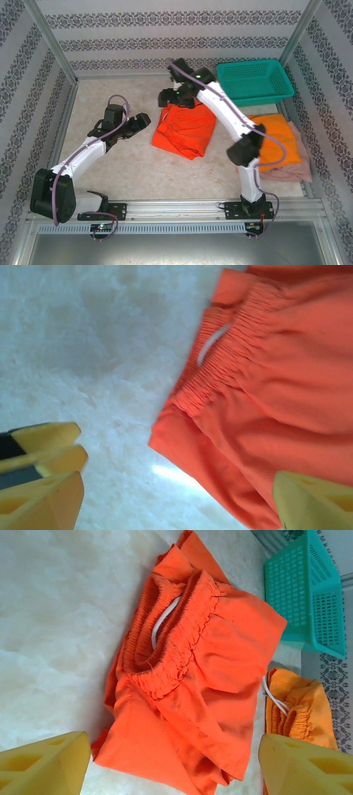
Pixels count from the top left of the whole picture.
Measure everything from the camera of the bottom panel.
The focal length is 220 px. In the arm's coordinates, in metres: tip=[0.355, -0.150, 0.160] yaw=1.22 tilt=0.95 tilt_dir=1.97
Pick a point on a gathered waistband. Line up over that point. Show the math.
Gathered waistband: pixel (176, 635)
Where the gripper would land: (59, 716)
Offset right in the image ≈ 0.103 m
Offset up in the image ≈ 0.087 m
Image right, in the arm's axes = (cos(yaw), sin(yaw)) = (cos(1.22), sin(1.22)) = (0.344, 0.939)
Image up, in the arm's axes = (-sin(yaw), cos(yaw)) = (-0.939, 0.344)
Move = offset right × image right + offset up × image up = 0.103 × (0.344, 0.939) + 0.087 × (-0.939, 0.344) = (-0.046, 0.127) m
Goal = tip + move = (0.355, -0.150) + (-0.046, 0.127) = (0.309, -0.023) m
Distance to move = √((-0.046)² + 0.127²) = 0.135 m
Lined up before moving (within 0.02 m)? 0.135 ≥ 0.02, so no
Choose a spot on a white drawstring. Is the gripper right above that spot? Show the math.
White drawstring: pixel (156, 628)
Where the gripper would land: (59, 716)
Offset right in the image ≈ 0.084 m
Offset up in the image ≈ 0.093 m
Image right, in the arm's axes = (cos(yaw), sin(yaw)) = (cos(1.22), sin(1.22)) = (0.344, 0.939)
Image up, in the arm's axes = (-sin(yaw), cos(yaw)) = (-0.939, 0.344)
Move = offset right × image right + offset up × image up = 0.084 × (0.344, 0.939) + 0.093 × (-0.939, 0.344) = (-0.058, 0.111) m
Goal = tip + move = (0.355, -0.150) + (-0.058, 0.111) = (0.297, -0.039) m
Distance to move = √((-0.058)² + 0.111²) = 0.125 m
Lined up (within 0.02 m)? 0.125 ≥ 0.02, so no
